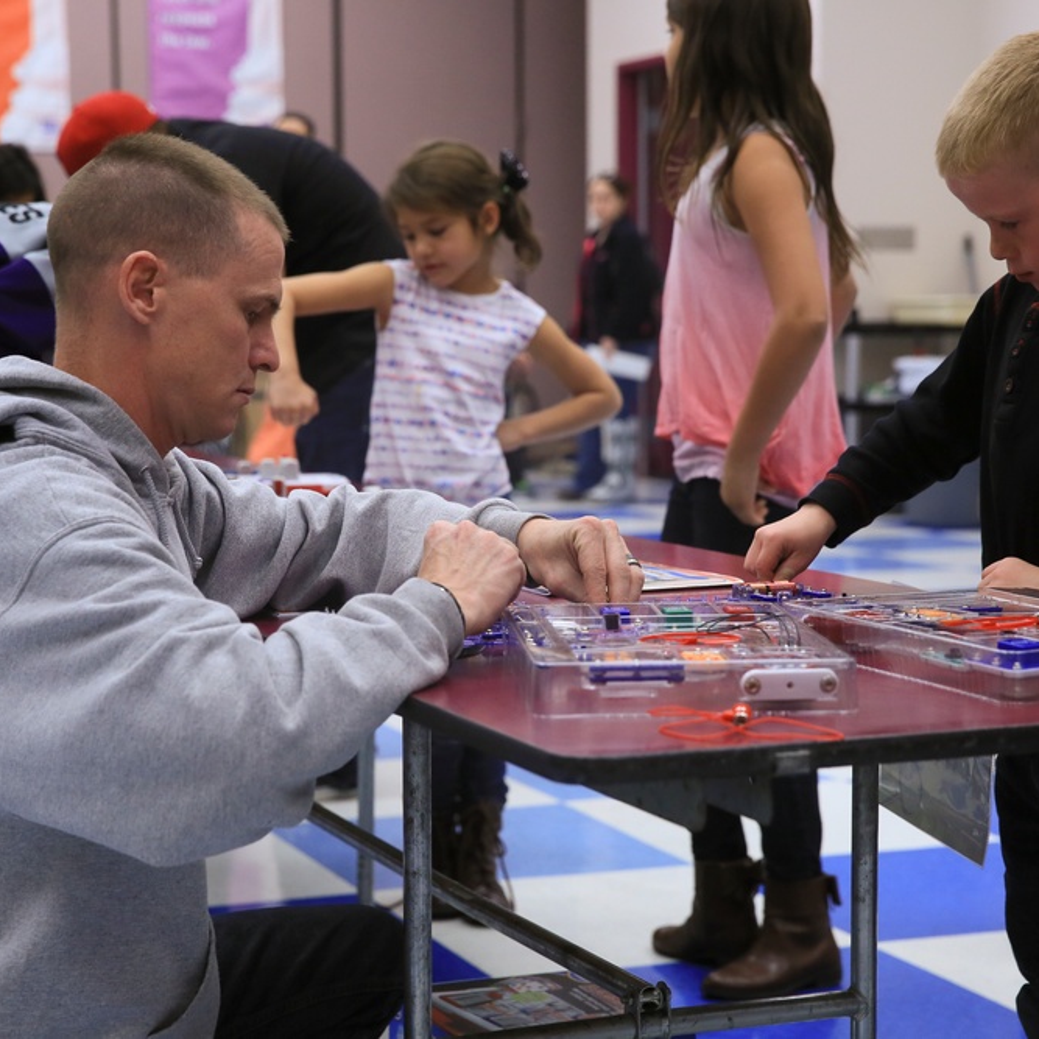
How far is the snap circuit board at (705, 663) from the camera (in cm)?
121.5
